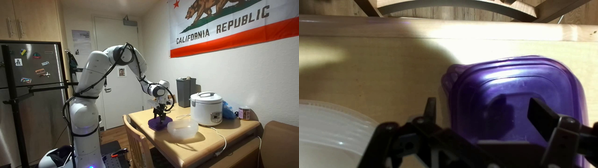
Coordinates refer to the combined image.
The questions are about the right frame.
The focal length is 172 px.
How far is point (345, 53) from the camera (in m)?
0.206
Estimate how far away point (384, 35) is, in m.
0.209
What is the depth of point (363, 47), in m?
0.208
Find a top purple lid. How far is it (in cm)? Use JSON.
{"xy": [520, 109], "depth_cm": 21.5}
